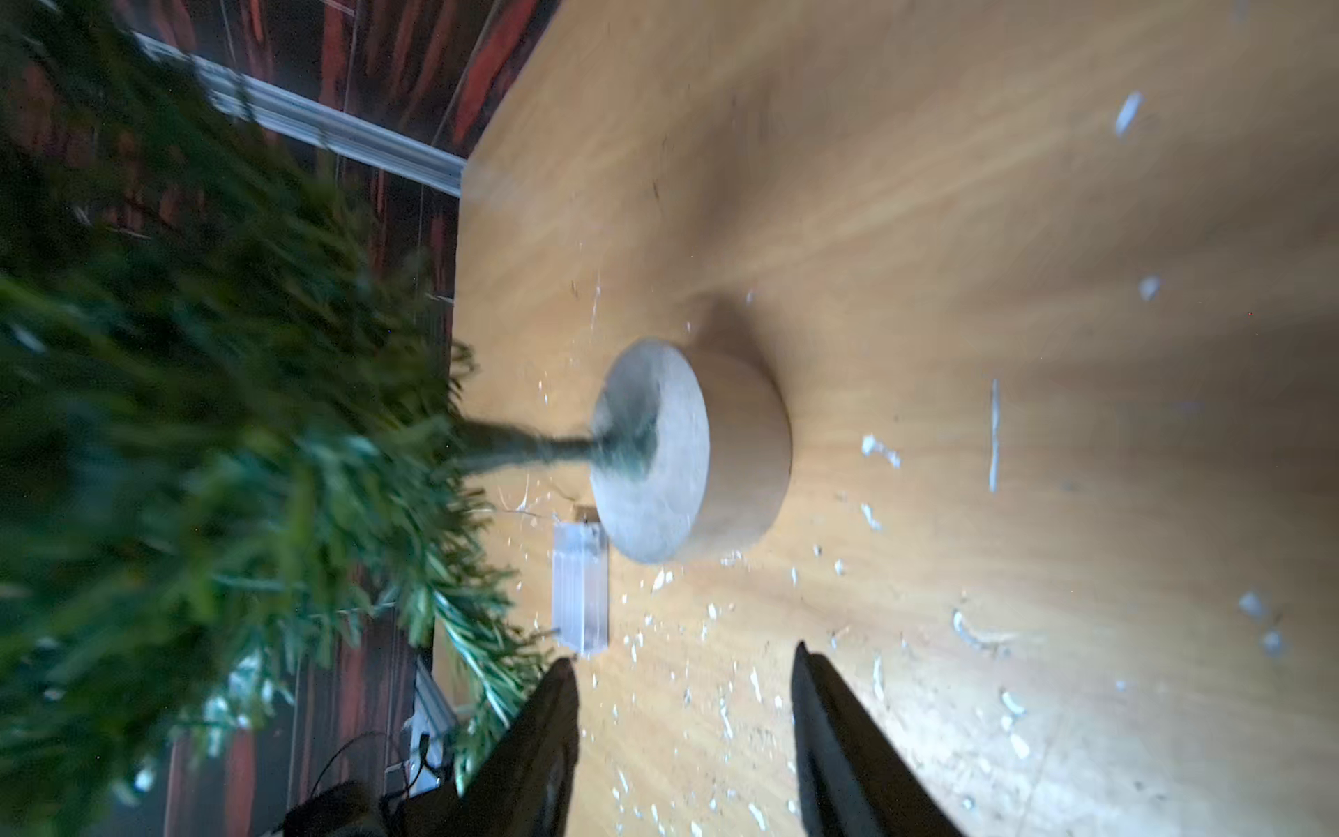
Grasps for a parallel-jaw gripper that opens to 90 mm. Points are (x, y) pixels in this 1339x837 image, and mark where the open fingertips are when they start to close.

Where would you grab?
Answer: [[552, 506], [557, 394]]

